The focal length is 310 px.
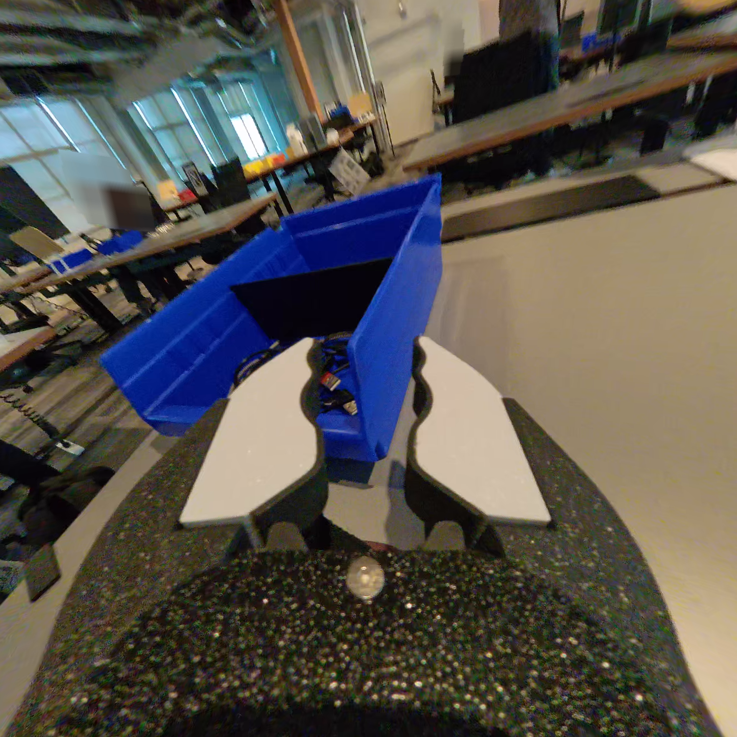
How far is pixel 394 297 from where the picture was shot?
191mm

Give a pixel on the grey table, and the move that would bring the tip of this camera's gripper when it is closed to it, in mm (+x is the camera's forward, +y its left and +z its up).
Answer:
[578,359], offset (79, -152, -3)

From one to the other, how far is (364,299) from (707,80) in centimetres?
226.4

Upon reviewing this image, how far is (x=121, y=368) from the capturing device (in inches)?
9.38

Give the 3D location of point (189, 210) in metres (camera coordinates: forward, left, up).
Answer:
(4.956, 2.870, 2.526)

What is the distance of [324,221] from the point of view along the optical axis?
384mm

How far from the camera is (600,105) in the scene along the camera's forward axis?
117.4cm

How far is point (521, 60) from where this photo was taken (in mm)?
1941

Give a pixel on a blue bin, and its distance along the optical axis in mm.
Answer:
(191, 359), 285 mm

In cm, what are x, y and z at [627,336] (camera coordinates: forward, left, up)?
(22.4, -18.8, 2.3)

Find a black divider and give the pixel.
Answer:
(315, 303)

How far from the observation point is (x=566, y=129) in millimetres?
1461

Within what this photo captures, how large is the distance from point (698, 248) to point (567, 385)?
0.203 m

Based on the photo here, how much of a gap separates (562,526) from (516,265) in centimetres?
34.0

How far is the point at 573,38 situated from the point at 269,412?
16.165 ft

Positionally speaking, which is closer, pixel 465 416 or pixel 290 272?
pixel 465 416

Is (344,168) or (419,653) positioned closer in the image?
(419,653)

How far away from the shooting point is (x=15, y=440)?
2.164 metres

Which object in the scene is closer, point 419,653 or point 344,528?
point 419,653

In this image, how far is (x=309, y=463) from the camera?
74 mm
